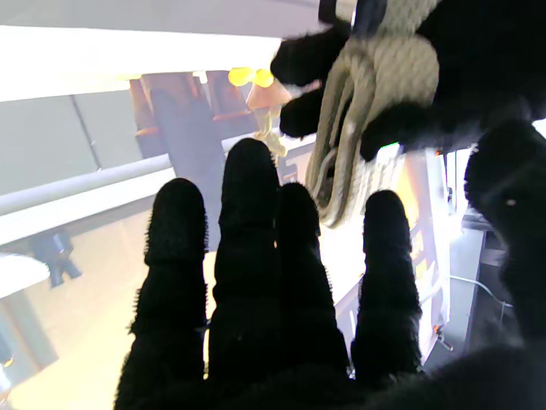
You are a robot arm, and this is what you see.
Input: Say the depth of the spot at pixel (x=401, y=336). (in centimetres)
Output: 10.3 centimetres
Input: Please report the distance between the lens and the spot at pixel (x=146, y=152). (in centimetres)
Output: 41.0 centimetres
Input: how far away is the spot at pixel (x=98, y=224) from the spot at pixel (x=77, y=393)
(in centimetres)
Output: 19.4 centimetres
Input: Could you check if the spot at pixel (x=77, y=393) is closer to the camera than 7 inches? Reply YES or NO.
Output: NO
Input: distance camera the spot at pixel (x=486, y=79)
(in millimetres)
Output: 132 millimetres
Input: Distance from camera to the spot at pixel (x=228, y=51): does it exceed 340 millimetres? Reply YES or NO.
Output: YES
